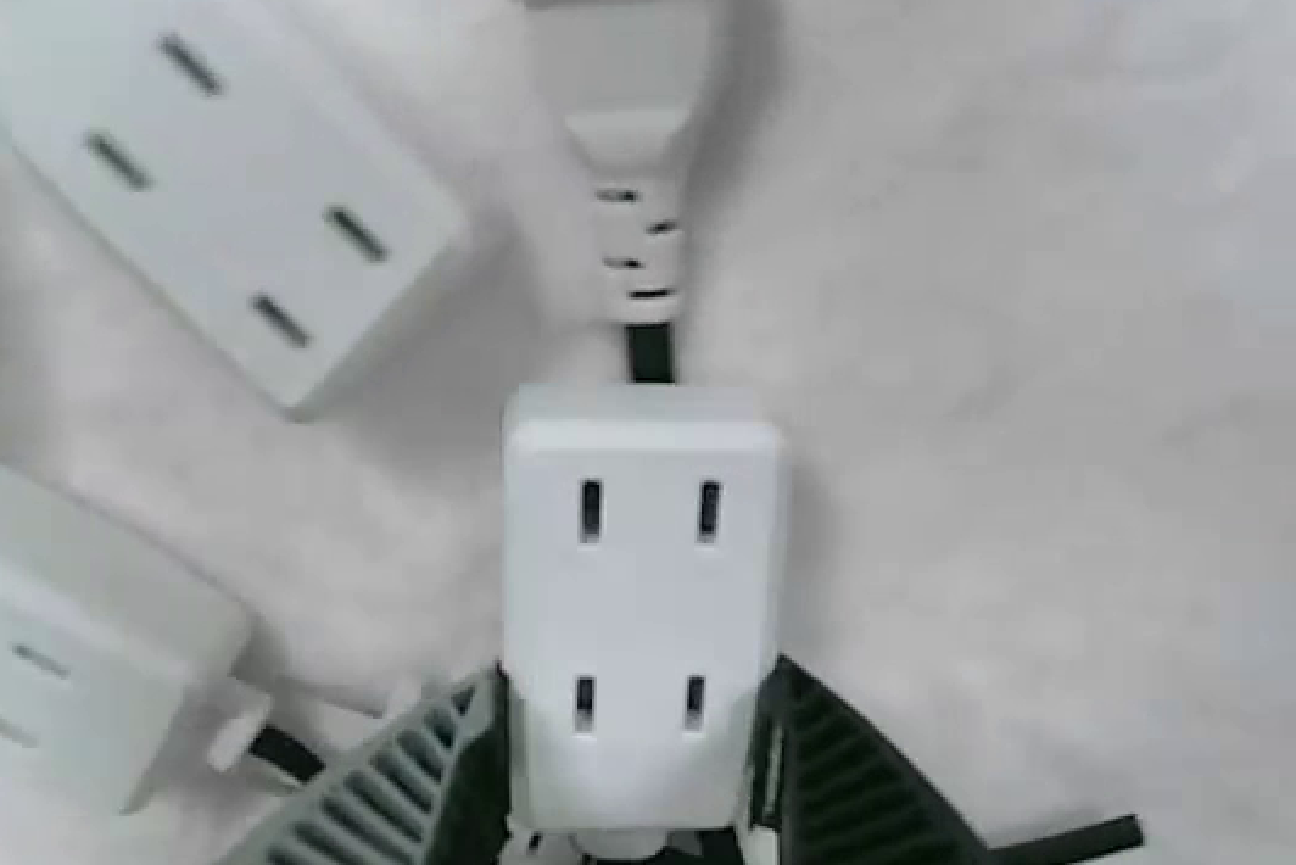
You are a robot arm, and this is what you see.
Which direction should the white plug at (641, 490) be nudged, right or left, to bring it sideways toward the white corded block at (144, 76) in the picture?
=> left
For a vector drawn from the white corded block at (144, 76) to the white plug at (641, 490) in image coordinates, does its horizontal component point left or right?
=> right
